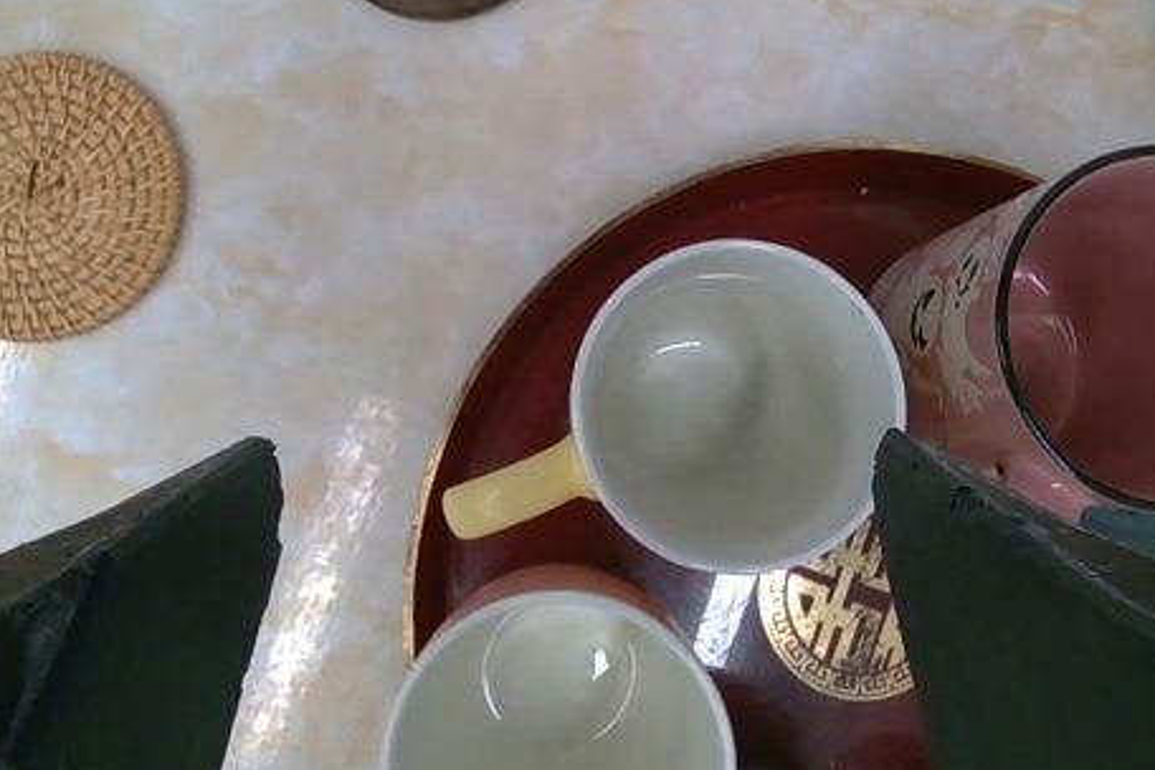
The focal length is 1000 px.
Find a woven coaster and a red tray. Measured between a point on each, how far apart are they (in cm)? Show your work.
Woven coaster: at (39, 170), depth ~ 33.4 cm
Red tray: at (799, 644), depth ~ 33.3 cm
Gap across the image ~ 30.3 cm
Depth gap = 33.4 - 33.3 = 0.1 cm
Total distance = sqrt(gap across the image**2 + depth gap**2) = sqrt(30.3**2 + 0.1**2) = 30.3 cm
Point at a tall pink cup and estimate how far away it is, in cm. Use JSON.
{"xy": [1125, 340], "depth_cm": 31.2}
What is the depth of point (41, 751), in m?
0.084
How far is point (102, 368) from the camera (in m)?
0.333
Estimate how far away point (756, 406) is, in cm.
31.5
